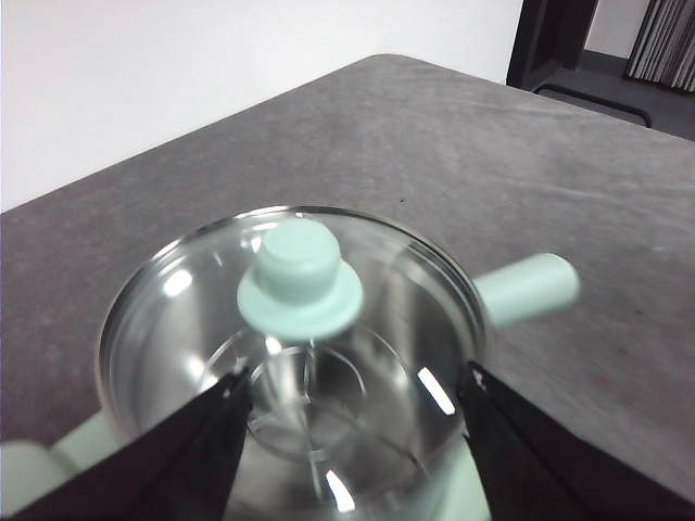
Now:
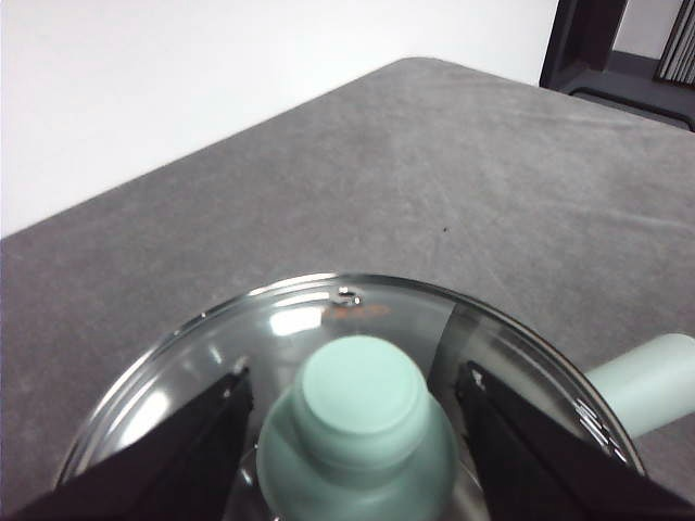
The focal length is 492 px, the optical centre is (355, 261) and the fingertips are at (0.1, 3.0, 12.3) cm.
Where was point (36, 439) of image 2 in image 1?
[57, 359]
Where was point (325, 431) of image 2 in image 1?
[276, 262]
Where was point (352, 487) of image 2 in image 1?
[294, 303]
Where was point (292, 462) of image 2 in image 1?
[260, 296]
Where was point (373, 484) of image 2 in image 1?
[307, 299]
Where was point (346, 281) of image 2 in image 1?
[302, 210]
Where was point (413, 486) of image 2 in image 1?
[333, 306]
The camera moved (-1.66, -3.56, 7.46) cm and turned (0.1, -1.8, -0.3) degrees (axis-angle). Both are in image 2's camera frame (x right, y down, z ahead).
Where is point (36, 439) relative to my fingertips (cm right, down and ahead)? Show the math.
Match in image 1: (57, 359)
Lens distortion: small
Without the rotation = (57, 359) rotated by (-0.1, 1.8, 0.3) degrees = (77, 357)
Disparity in y = 357 - 439 = -82 px
Pixels from centre = 357 - 261 = 96 px
Depth = (focal length × move down - pixels from centre × move ahead) / disparity = (492 × (-3.56) - 96 × 7.46) / (-82) = (-1751.52 - 716.16) / (-82) = -2467.68 / (-82) = 30.1 cm
Right of the camera = (x - centre x) × depth / focal length = (36 - 355) × 30.1 / 492 = -19.5 cm
Down from the camera = (y - centre y) × depth / focal length = (439 - 261) × 30.1 / 492 = 10.9 cm
Offset = (right, down, depth) - fingertips = (-19.5, 10.9, 30.1) - (0.1, 3.0, 12.3) = (-19.6, 7.9, 17.8) cm
If I closed now, would that point be between the fingertips? no
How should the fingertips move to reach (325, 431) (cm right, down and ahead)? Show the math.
Match in image 1: (276, 262)
Lens distortion: small
Without the rotation = (276, 262) rotated by (-0.1, 1.8, 0.3) degrees = (292, 262)
Disparity in y = 262 - 431 = -169 px
Pixels from centre = 262 - 261 = 1 px
Depth = (focal length × move down - pixels from centre × move ahead) / disparity = (492 × (-3.56) - 1 × 7.46) / (-169) = (-1751.52 - 7.46) / (-169) = -1758.98 / (-169) = 10.4 cm
Right of the camera = (x - centre x) × depth / focal length = (325 - 355) × 10.4 / 492 = -0.6 cm
Down from the camera = (y - centre y) × depth / focal length = (431 - 261) × 10.4 / 492 = 3.6 cm
Offset = (right, down, depth) - fingertips = (-0.6, 3.6, 10.4) - (0.1, 3.0, 12.3) = (-0.7, 0.6, -1.9) cm
If I closed now, would that point be between the fingertips? yes
